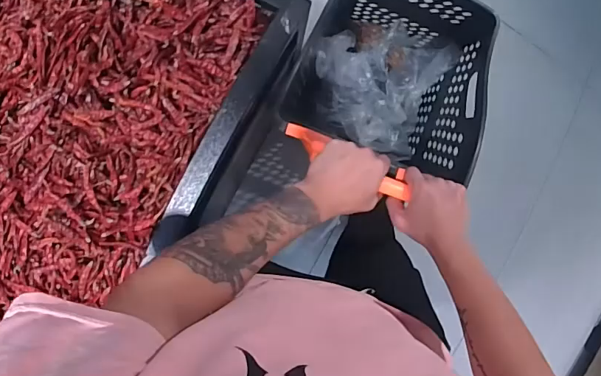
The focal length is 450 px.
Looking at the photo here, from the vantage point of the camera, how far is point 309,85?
3.945 feet

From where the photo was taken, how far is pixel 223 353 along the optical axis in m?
0.27

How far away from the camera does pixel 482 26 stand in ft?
3.10

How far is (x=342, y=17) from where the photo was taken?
1209 millimetres

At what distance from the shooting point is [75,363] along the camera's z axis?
222mm

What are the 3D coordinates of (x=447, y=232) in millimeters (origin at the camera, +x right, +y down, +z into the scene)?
(181, 56, 540)

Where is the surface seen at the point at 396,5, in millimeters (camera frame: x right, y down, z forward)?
(252, -492, 1128)

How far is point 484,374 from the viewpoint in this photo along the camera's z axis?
0.42 meters

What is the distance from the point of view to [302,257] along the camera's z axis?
146.4 centimetres

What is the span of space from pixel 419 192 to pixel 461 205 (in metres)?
0.06

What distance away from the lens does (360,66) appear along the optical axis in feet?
3.71

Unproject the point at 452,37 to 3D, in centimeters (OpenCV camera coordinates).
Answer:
(39.1, -39.3, 108.4)

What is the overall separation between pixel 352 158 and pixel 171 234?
240 millimetres

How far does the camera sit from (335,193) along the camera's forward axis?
53.3 centimetres
